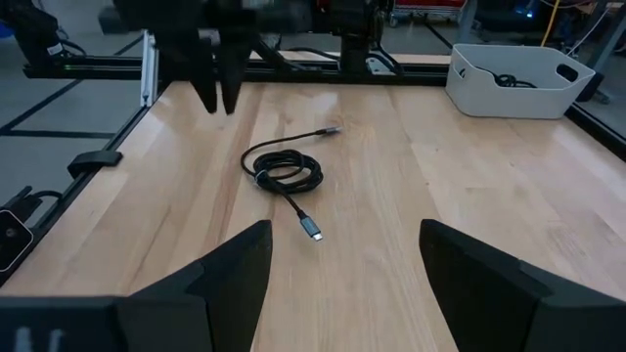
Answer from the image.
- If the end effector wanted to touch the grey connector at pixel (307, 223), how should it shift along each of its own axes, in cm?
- Left by 1.7 cm, down by 9.3 cm and forward by 17.4 cm.
